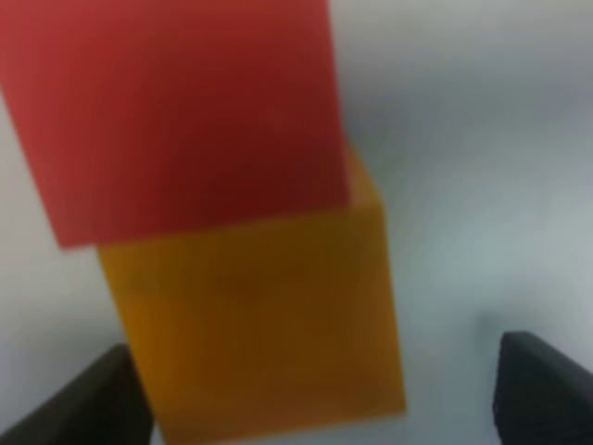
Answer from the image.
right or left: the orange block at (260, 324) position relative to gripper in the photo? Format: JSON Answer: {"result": "left"}
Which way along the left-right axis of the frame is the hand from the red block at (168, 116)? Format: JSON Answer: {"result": "right"}
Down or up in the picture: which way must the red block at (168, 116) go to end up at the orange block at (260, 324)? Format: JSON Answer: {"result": "down"}
